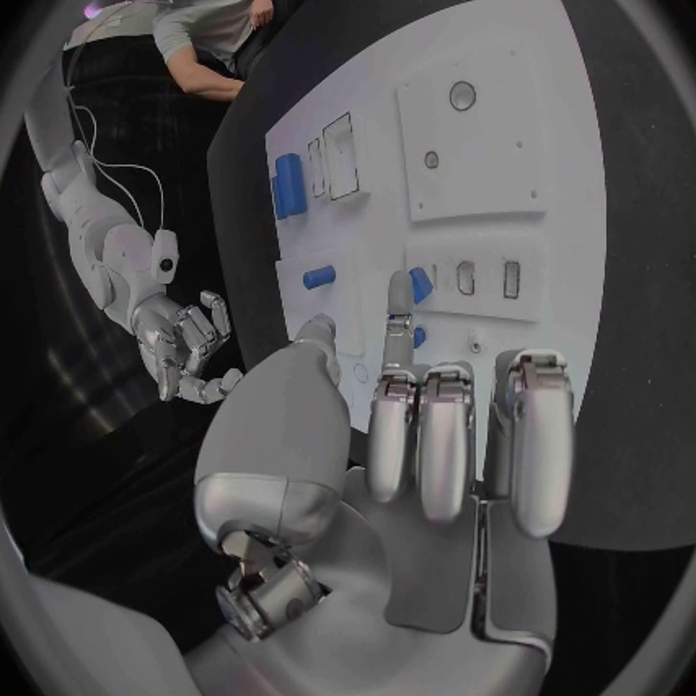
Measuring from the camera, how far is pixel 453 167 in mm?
136

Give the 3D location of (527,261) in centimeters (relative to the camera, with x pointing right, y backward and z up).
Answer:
(12.8, -12.2, 5.0)

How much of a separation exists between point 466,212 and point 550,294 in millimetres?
82

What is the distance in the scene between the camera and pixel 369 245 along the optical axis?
21.7 cm

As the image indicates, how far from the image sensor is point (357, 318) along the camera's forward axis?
24.7cm

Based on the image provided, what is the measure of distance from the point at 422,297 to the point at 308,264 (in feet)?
0.510

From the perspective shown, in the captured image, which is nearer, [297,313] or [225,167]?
[297,313]

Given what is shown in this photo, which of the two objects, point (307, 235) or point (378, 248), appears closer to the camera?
point (378, 248)

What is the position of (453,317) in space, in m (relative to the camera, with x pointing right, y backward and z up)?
(0.093, -0.181, 0.022)

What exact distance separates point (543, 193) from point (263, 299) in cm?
41.9

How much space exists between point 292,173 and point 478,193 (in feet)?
0.667

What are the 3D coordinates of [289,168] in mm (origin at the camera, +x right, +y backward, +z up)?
(-71, -225, 168)

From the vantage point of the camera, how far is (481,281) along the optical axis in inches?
5.92

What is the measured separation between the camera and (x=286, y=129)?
239 millimetres

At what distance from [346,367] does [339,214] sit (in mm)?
153

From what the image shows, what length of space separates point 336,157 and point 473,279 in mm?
170

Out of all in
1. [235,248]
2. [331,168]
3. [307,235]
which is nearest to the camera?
[331,168]

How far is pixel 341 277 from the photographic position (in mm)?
238

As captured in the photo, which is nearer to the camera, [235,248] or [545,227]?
[545,227]

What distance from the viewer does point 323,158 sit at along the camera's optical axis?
0.205m

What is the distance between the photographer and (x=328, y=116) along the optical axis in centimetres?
19.6

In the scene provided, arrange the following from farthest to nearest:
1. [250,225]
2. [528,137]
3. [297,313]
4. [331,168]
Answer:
[250,225]
[297,313]
[331,168]
[528,137]

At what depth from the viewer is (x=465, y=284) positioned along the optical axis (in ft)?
0.526
